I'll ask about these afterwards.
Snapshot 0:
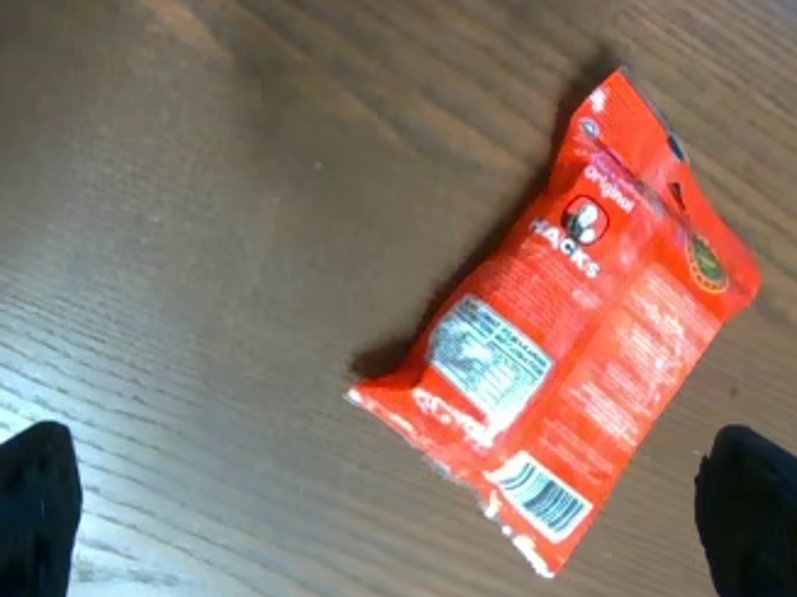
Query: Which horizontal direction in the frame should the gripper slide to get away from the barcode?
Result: Left.
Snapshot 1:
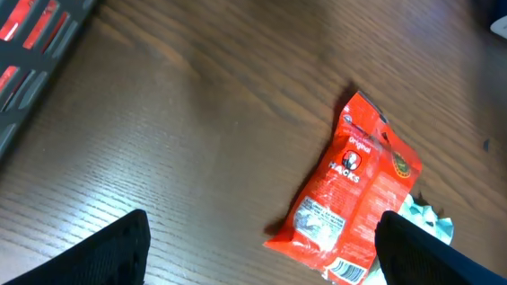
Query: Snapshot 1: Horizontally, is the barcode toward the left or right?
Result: Right.
